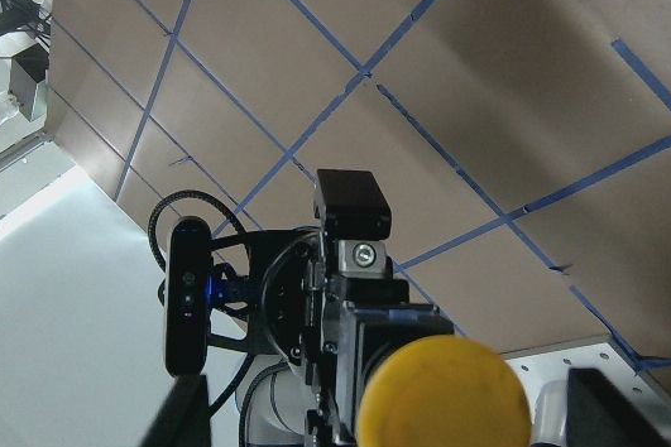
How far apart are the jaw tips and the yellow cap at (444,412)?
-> 1.9 cm
